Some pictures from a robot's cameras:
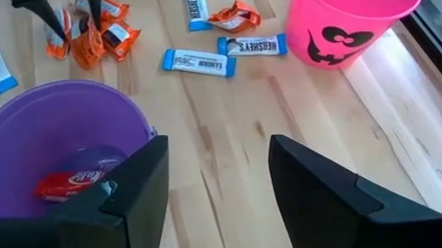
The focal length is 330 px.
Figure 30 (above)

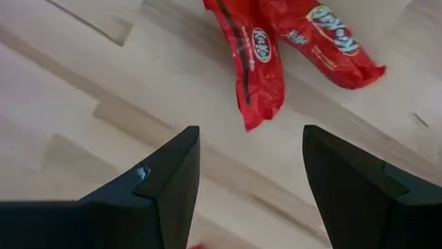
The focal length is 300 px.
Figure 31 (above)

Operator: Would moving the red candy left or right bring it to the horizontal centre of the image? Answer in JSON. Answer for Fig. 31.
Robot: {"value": "left"}
